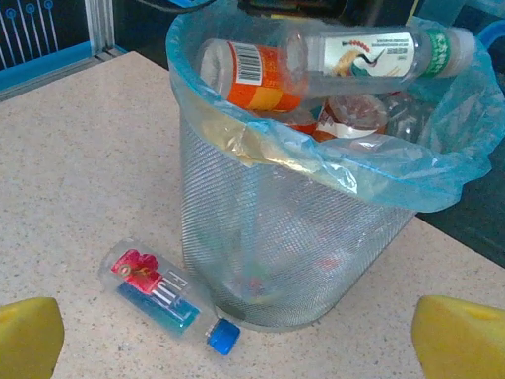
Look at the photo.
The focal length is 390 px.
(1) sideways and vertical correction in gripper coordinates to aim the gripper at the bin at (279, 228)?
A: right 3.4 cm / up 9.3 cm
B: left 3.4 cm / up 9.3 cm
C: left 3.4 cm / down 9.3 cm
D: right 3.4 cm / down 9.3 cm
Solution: D
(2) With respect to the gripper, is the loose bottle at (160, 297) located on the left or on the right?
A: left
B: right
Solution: A
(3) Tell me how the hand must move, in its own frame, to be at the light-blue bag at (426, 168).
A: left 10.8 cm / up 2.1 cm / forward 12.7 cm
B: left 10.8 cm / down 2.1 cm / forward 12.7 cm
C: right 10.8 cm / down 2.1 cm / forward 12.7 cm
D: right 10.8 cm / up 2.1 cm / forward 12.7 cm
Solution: C
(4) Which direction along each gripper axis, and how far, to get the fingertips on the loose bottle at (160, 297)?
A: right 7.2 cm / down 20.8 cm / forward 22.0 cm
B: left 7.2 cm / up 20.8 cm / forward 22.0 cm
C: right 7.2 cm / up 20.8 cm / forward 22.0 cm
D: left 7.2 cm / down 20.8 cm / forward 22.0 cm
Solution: D
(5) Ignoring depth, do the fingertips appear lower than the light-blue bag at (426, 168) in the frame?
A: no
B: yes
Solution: B
